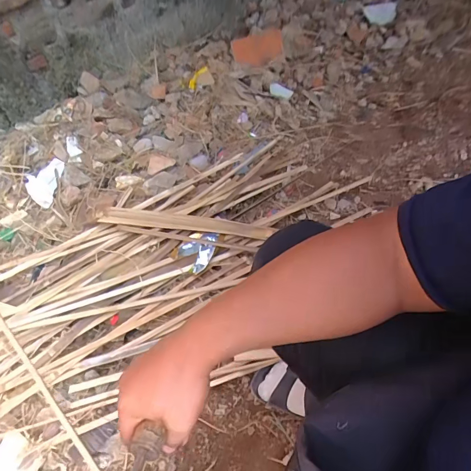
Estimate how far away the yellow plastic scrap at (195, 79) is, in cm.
145.4
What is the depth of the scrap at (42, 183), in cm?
111.4
